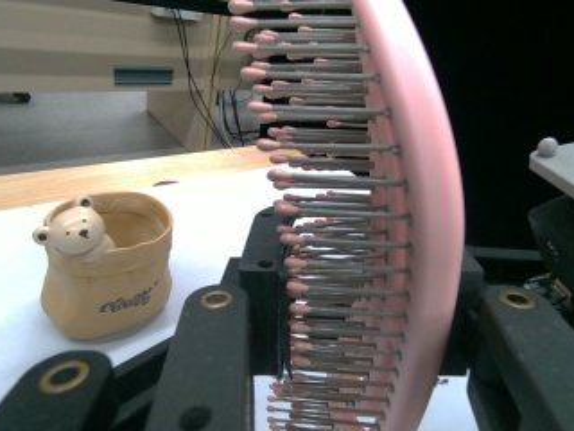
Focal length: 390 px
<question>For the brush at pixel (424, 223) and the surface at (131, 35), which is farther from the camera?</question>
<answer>the surface at (131, 35)</answer>
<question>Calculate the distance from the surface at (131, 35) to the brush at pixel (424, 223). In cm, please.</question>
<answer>150.6 centimetres</answer>
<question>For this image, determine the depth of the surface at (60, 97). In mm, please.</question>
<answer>1989 millimetres</answer>
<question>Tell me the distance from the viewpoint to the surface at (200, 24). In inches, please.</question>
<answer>56.4 inches</answer>
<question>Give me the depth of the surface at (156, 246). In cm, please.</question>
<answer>25.9 centimetres</answer>
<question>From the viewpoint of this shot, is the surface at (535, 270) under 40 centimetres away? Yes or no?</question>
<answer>yes</answer>
